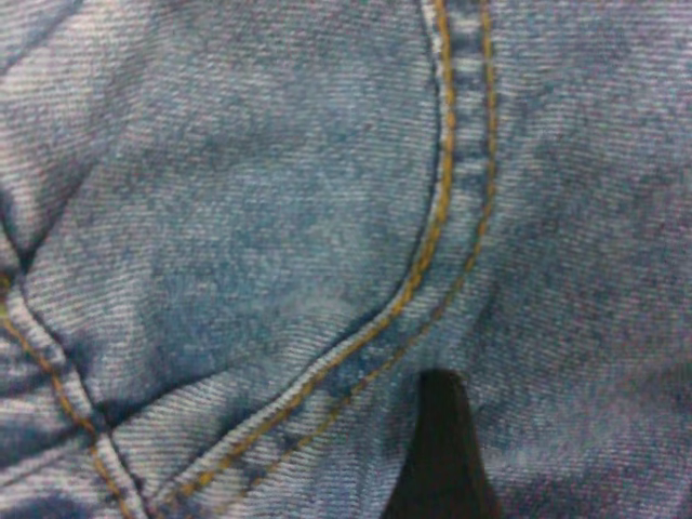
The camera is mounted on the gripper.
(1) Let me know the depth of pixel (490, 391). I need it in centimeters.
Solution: Around 12.4 cm.
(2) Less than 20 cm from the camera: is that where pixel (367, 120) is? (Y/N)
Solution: Y
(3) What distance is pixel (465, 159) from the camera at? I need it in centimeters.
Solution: Roughly 11.7 cm from the viewpoint.
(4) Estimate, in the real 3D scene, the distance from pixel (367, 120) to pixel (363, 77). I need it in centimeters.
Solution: They're about 0.8 cm apart.
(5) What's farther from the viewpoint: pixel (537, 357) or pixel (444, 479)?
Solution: Pixel (537, 357) is further away.
